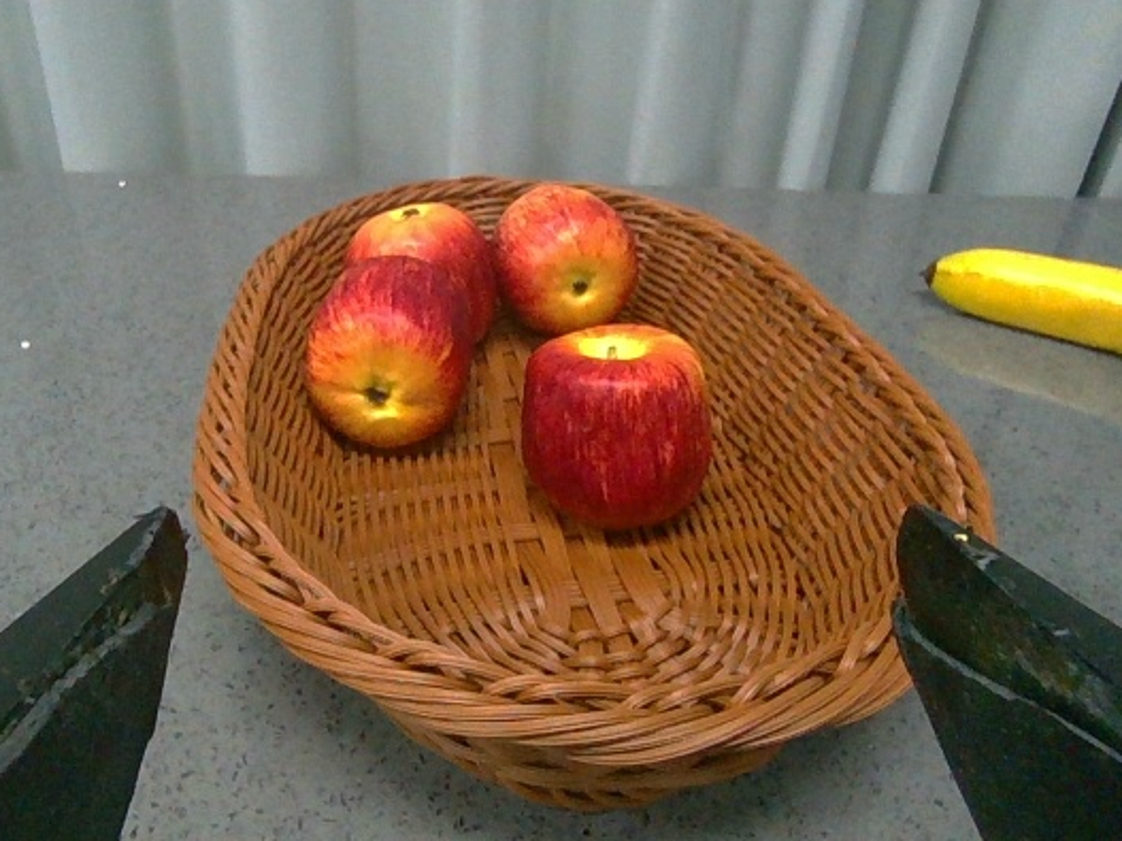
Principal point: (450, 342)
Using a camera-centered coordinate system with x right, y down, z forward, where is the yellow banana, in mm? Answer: (327, -23, 445)
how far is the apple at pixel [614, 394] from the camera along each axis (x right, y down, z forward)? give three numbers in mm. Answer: (51, 17, 268)
